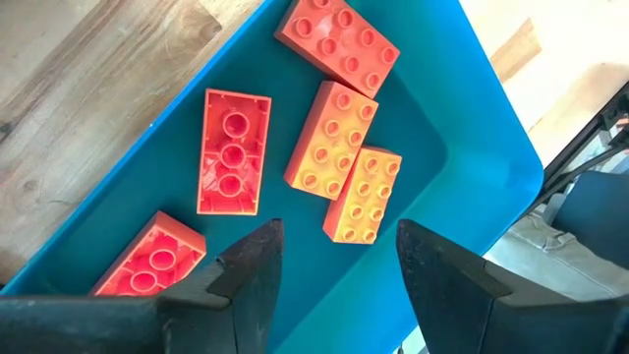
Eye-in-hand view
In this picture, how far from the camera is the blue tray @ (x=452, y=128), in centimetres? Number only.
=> 22.4
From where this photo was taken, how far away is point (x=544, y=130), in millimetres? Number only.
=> 276
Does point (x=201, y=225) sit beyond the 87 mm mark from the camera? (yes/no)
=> yes
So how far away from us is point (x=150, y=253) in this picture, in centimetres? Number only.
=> 16.9
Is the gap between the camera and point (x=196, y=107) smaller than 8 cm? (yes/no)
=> no
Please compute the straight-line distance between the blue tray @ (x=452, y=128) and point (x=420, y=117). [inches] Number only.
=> 0.9
